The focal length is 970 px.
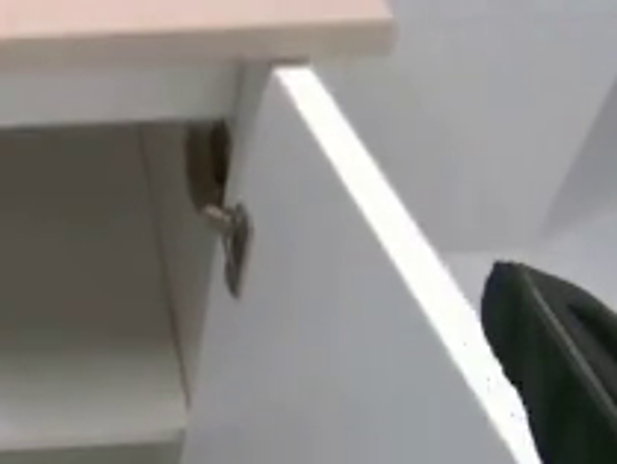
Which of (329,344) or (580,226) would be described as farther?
(580,226)

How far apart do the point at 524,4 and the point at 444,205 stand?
0.34 m

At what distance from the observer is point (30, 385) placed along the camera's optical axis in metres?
0.69

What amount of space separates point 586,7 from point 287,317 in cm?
94.1

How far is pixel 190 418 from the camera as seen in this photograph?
0.69 m

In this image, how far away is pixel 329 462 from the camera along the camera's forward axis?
18.51 inches

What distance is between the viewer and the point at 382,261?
391 millimetres

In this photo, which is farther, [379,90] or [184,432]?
[379,90]

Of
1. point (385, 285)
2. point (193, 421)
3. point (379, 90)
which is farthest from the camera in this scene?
point (379, 90)

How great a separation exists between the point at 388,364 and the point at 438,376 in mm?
34

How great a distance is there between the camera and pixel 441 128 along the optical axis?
139.6cm

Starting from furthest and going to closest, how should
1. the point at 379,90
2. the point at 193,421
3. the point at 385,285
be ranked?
the point at 379,90 → the point at 193,421 → the point at 385,285

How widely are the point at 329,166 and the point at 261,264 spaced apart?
0.339 ft

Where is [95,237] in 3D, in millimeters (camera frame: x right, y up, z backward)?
(-178, -4, -800)

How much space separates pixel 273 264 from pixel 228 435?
169 millimetres

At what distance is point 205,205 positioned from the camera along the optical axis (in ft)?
1.78

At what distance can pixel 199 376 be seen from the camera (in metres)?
0.65

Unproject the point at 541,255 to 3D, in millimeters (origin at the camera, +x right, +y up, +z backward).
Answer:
(321, -37, -1520)

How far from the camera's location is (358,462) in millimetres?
441

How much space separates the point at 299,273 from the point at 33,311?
13.85 inches

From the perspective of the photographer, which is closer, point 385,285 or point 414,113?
point 385,285

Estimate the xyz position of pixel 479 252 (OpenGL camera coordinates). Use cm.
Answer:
(24.6, -3.4, -157.7)

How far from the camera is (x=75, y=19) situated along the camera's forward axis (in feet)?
1.39
